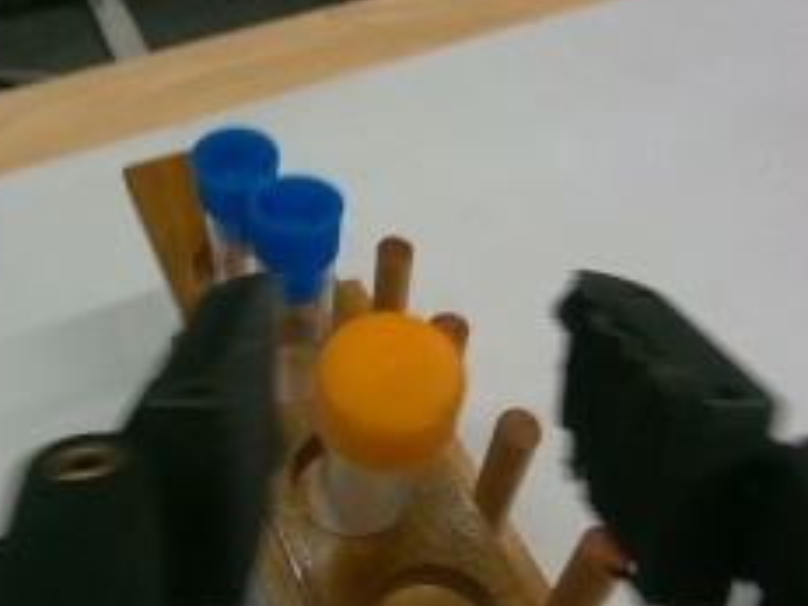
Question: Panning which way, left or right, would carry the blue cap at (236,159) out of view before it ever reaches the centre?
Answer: right

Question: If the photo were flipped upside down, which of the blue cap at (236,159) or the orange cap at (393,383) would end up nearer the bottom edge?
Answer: the blue cap

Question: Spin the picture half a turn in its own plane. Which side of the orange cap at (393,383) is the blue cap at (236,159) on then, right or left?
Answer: right

